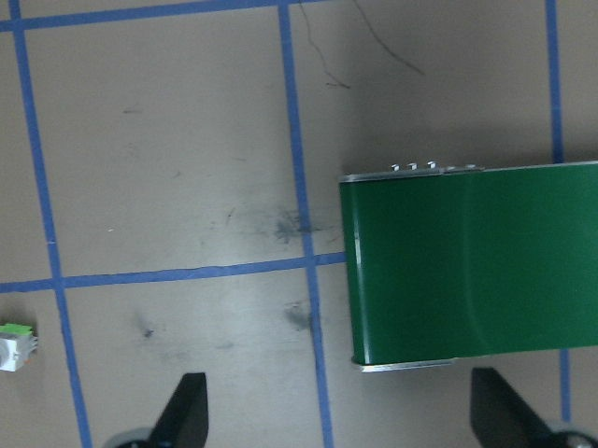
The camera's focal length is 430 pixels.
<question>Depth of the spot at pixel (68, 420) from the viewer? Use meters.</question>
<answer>Approx. 0.429 m.</answer>
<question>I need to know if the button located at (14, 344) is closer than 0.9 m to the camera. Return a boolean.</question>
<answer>True</answer>
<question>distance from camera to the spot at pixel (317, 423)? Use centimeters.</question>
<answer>Approx. 43.2 cm.</answer>
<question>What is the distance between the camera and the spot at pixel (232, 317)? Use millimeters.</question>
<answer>Approx. 419 mm.</answer>
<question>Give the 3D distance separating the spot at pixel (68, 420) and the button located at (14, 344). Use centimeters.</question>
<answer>Approx. 10.2 cm.</answer>
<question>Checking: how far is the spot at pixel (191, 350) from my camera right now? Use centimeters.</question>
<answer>Approx. 42.3 cm.</answer>
